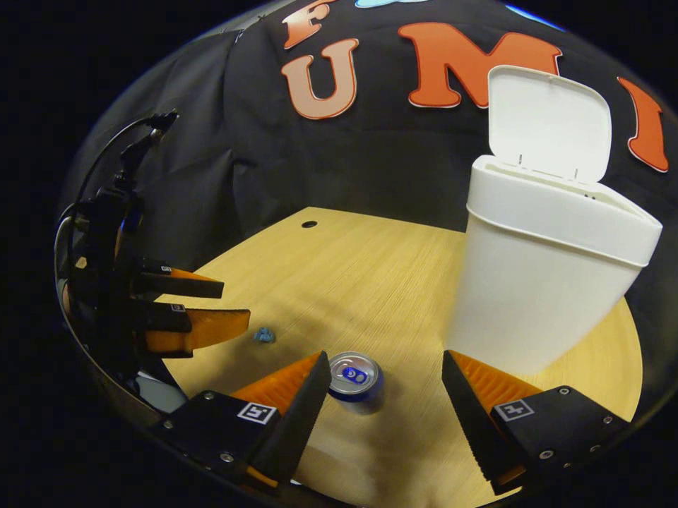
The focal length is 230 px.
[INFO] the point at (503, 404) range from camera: 5.3 centimeters
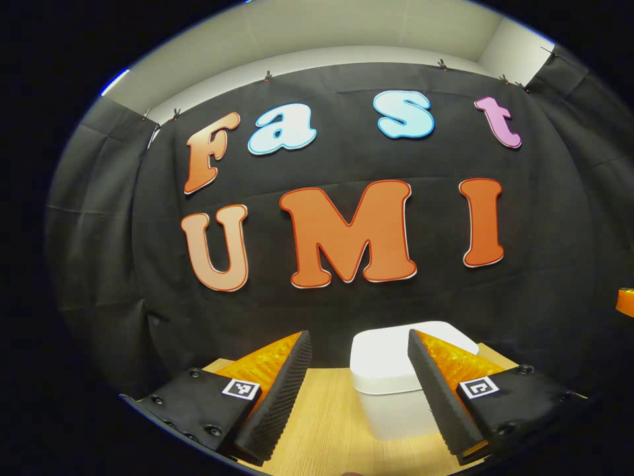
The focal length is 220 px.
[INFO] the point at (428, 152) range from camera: 50.1 centimeters
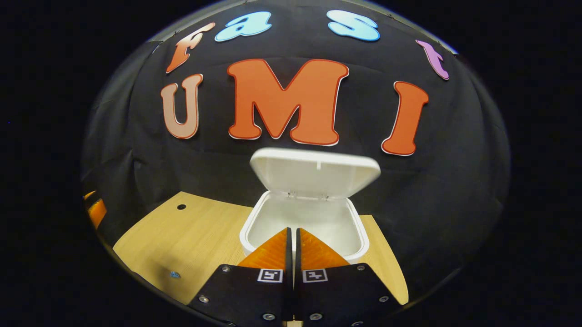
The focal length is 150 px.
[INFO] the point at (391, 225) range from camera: 54.1 centimeters
